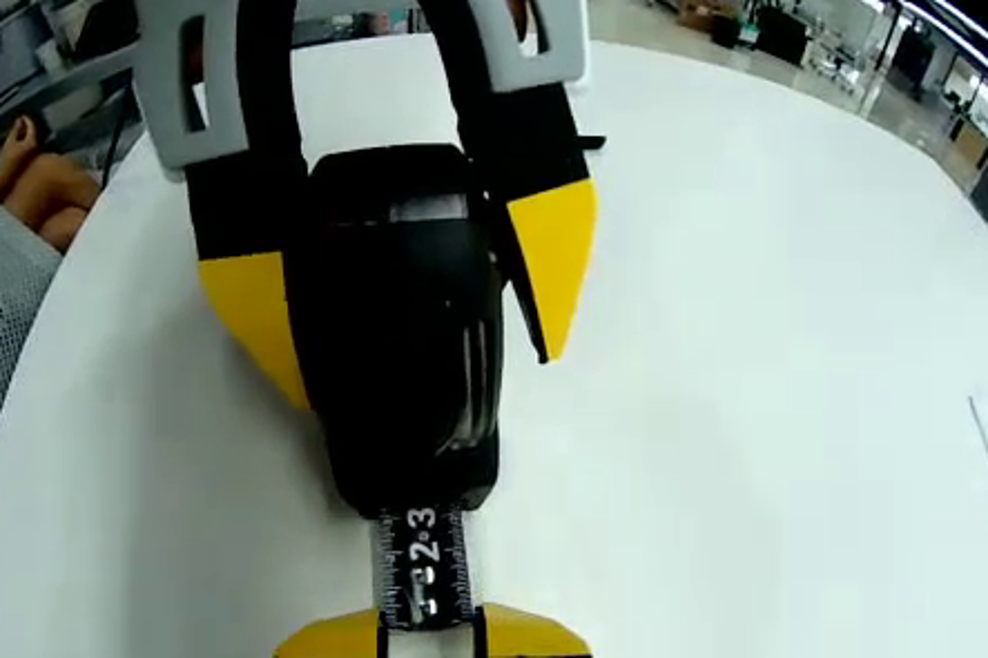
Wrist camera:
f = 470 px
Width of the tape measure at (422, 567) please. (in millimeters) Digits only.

24

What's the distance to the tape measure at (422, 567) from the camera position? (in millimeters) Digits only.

121

